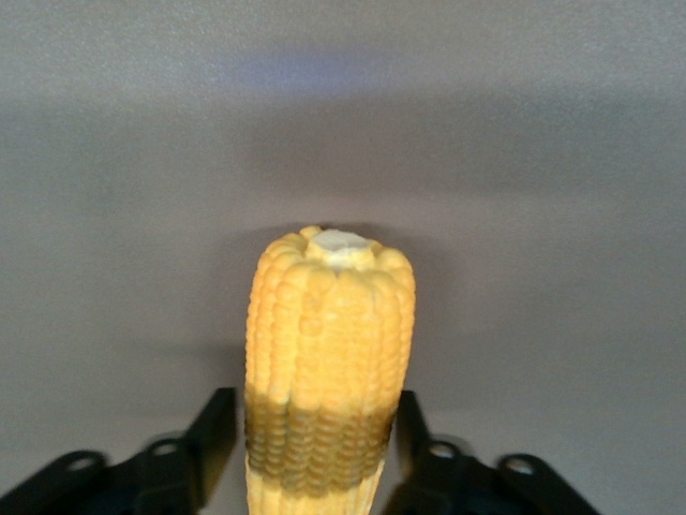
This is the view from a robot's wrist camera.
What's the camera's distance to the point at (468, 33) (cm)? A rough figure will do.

The point at (468, 33) sits about 12 centimetres away.

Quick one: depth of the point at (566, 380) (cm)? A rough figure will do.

Looks like 17 centimetres.

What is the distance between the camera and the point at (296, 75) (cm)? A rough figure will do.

I'd estimate 13 centimetres.

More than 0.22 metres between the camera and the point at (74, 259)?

no

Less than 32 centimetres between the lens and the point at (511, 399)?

yes

